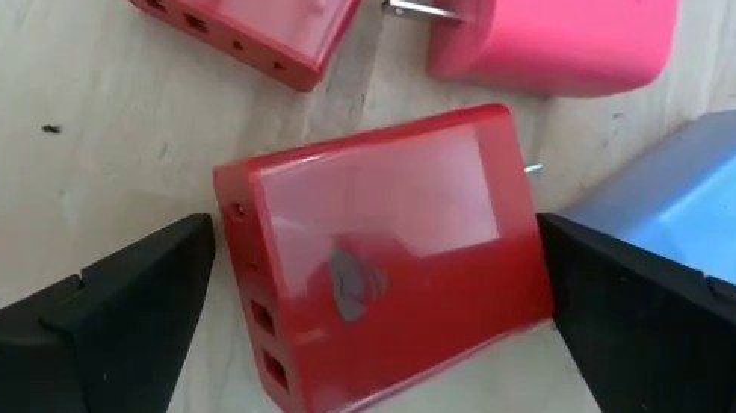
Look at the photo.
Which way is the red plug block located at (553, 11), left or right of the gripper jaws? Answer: Right
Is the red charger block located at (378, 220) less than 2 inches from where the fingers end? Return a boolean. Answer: True
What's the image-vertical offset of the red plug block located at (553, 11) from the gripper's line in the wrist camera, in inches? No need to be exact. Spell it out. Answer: Up: two inches
